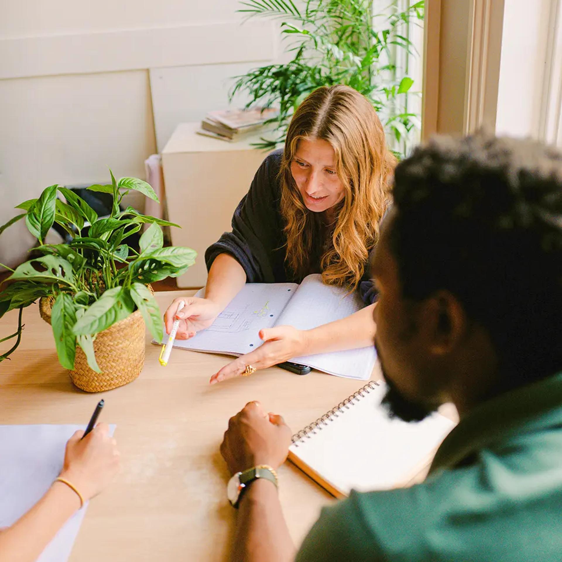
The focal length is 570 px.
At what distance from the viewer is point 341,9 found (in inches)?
85.8

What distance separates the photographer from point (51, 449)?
0.85m

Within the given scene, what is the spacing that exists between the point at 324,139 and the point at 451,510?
97 centimetres

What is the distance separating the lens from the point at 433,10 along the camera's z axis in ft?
4.51

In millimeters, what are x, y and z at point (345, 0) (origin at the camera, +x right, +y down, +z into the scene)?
(233, -1011, 2057)

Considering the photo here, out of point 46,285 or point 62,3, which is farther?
point 62,3

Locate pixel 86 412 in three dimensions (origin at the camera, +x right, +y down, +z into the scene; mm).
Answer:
(-318, 216, 937)

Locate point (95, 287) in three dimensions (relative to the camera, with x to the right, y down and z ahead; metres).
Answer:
(-0.30, 0.01, 0.94)

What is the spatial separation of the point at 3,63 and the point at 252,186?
7.22ft

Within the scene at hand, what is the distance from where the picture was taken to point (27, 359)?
1.09 m

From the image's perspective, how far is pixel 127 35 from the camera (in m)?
2.93

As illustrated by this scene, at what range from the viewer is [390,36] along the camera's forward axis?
7.59 feet

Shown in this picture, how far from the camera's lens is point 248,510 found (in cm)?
70

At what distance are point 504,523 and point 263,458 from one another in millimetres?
433

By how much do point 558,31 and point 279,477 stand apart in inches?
37.9

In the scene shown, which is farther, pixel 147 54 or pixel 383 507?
pixel 147 54

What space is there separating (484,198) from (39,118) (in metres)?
3.18

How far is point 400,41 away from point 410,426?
2.03m

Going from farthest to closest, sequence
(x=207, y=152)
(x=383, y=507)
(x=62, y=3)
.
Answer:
(x=62, y=3)
(x=207, y=152)
(x=383, y=507)

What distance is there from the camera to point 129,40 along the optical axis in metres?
2.94

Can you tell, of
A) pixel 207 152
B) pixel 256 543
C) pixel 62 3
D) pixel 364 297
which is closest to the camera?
pixel 256 543

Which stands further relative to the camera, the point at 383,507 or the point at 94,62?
the point at 94,62

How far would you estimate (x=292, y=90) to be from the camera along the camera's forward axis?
81.2 inches
